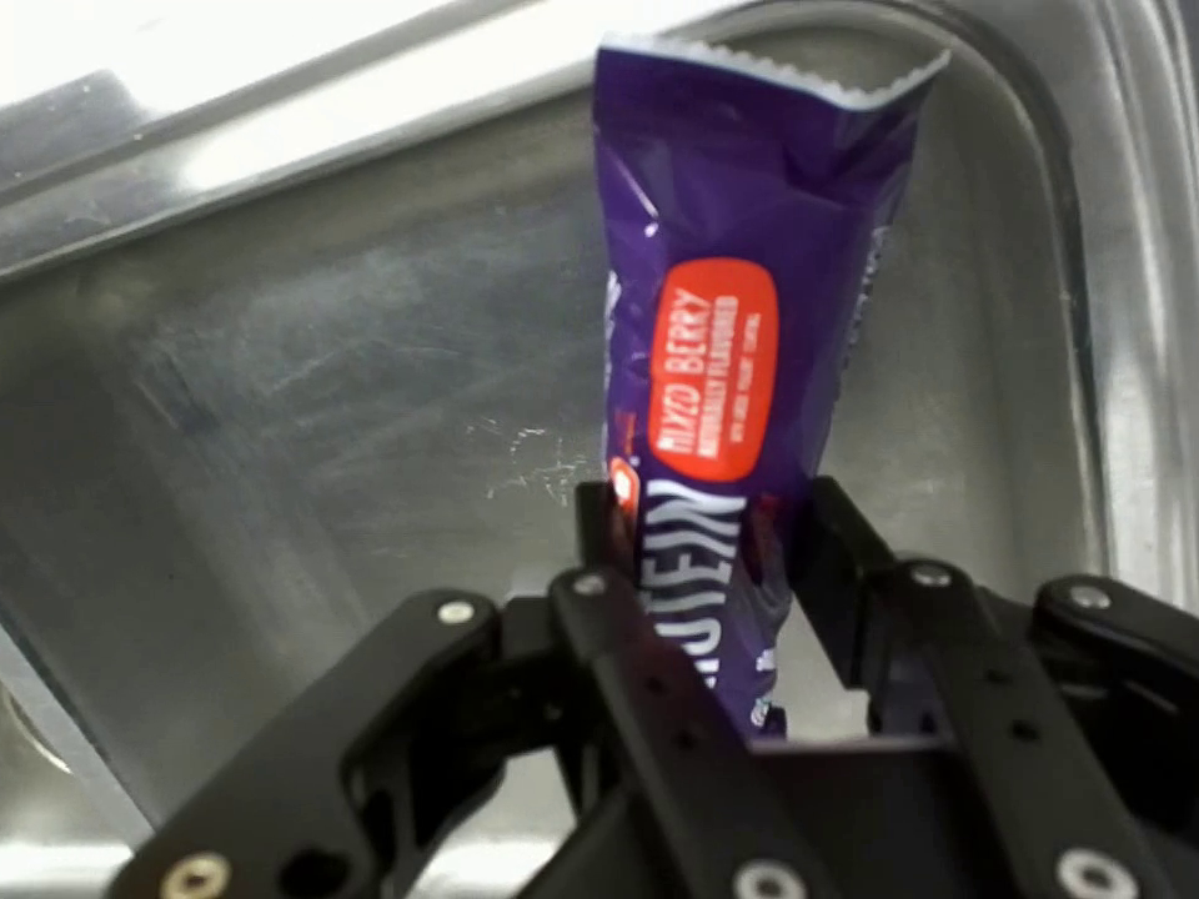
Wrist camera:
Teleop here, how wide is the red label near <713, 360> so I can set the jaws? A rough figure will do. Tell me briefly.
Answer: Around 2 centimetres across.
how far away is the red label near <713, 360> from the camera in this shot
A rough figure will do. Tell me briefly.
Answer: Looks like 14 centimetres.
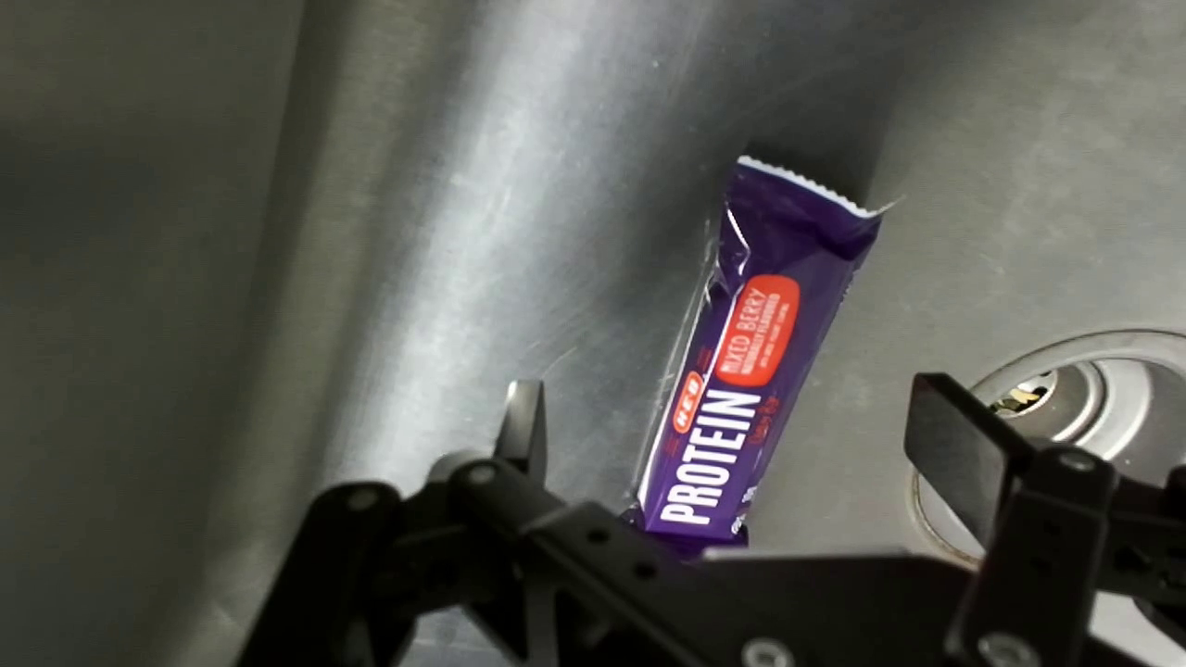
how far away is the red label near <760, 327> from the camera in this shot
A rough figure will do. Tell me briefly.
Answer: Looks like 19 centimetres.
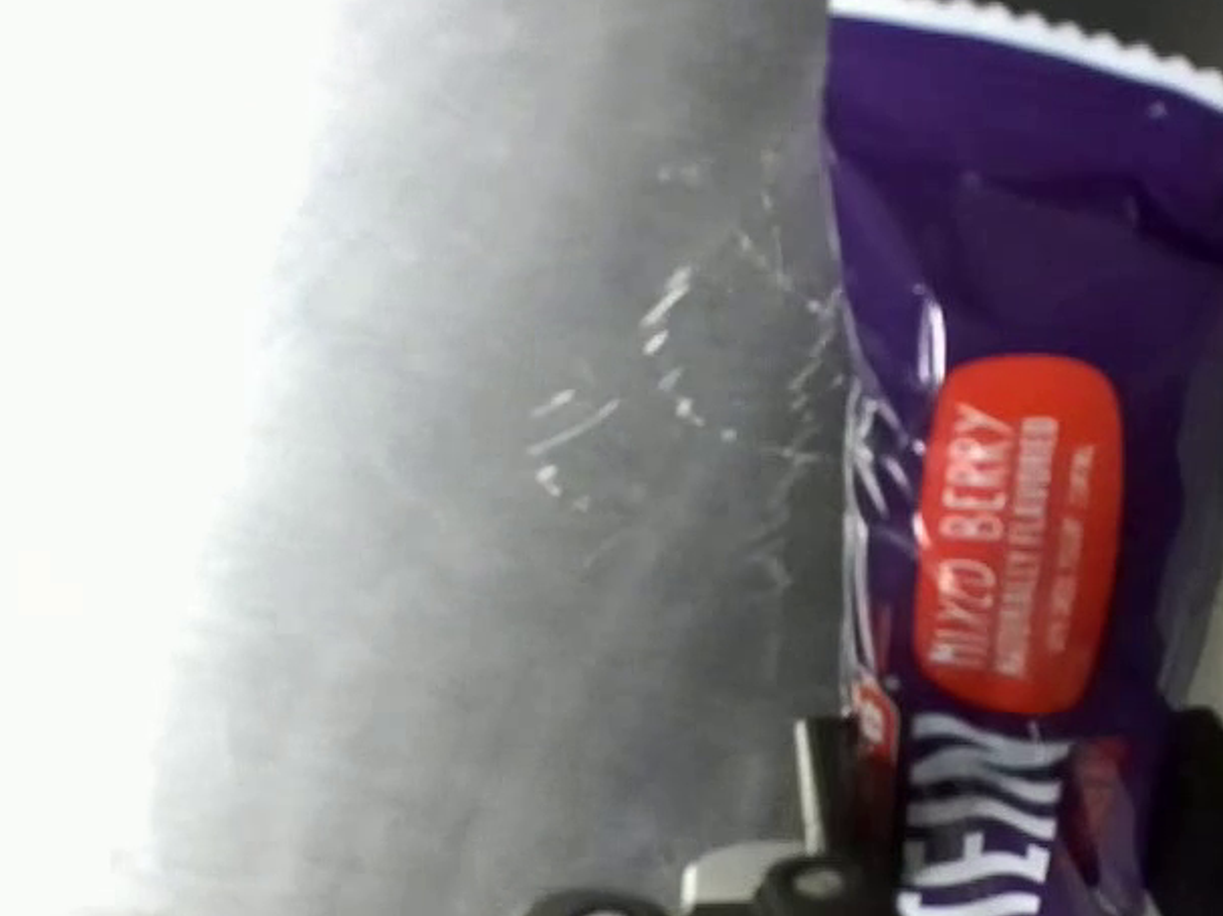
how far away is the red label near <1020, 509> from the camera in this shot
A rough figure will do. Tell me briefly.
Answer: Looks like 14 centimetres.
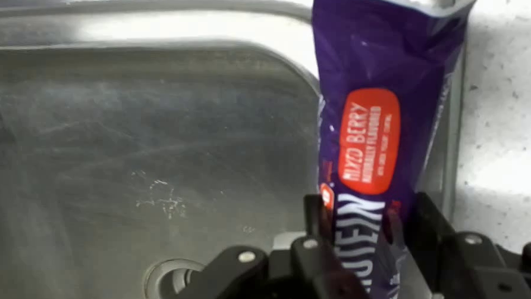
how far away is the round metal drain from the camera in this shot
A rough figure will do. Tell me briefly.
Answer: Looks like 45 centimetres.
